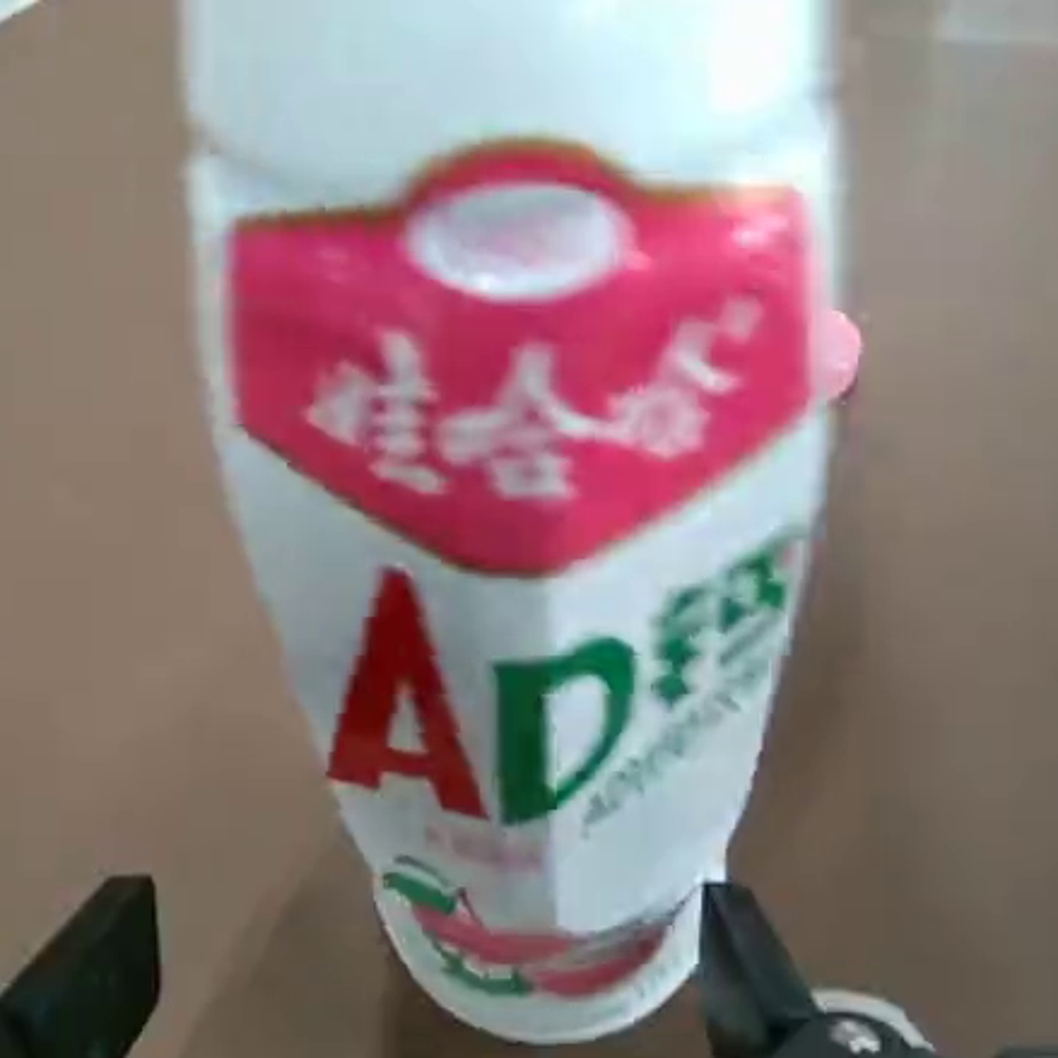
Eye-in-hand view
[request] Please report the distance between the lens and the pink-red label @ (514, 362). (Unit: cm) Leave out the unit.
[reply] 7.3
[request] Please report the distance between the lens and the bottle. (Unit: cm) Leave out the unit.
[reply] 7.0
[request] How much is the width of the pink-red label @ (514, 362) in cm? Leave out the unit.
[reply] 3.4
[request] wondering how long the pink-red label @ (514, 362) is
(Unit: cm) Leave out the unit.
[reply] 5.1
